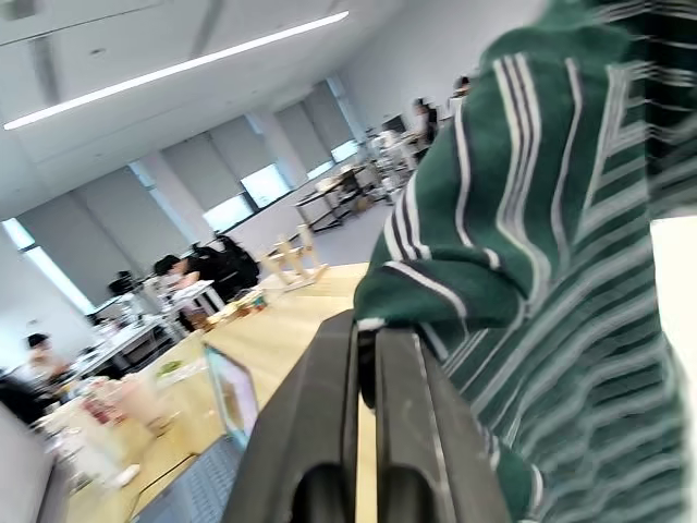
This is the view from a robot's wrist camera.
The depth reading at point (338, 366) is 0.07 m.
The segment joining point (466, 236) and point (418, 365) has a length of 0.05 m.
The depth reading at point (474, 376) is 0.10 m.
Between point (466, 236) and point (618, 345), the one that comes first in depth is point (466, 236).
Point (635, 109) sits 0.11 m from the camera.
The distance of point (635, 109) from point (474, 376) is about 0.10 m.
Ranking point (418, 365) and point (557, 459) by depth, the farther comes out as point (557, 459).
